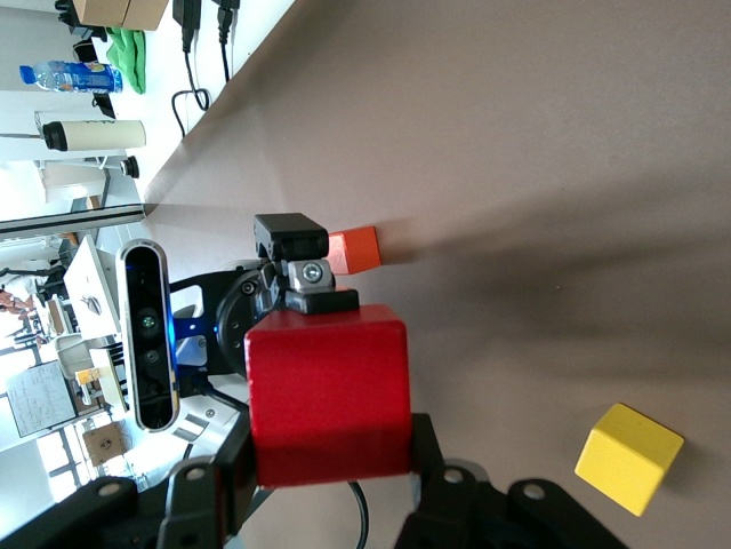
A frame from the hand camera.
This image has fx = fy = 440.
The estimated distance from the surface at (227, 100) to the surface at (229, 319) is 58.5 cm.
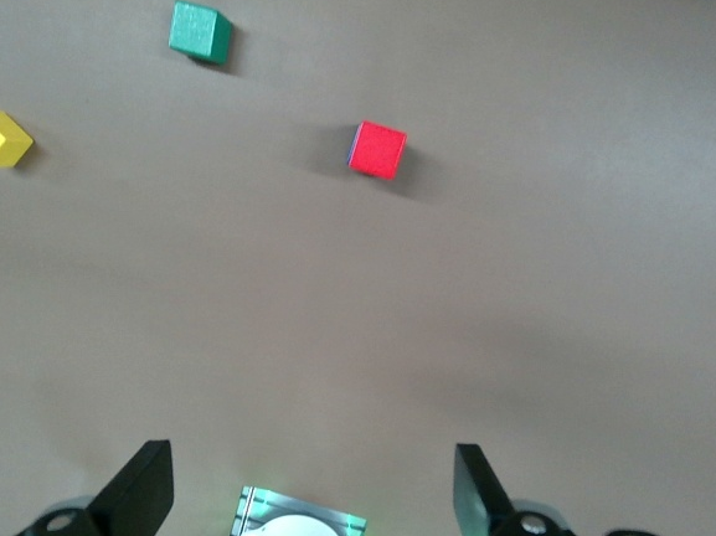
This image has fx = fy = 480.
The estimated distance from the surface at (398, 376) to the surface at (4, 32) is 65.5 cm.
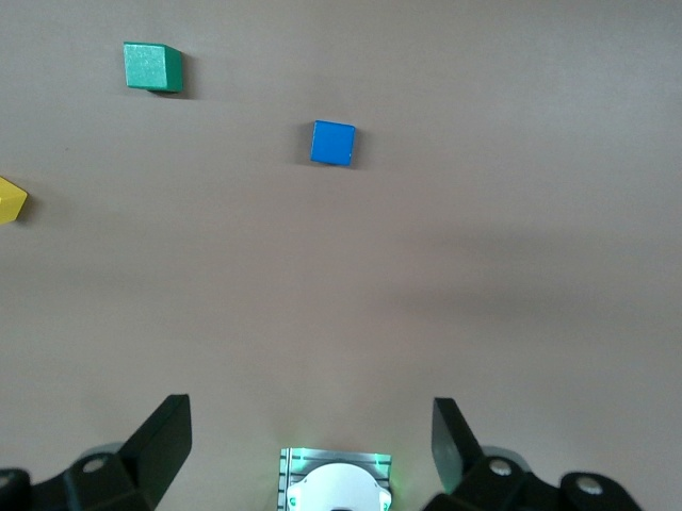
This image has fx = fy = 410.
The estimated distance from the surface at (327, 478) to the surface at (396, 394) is 18.5 cm.
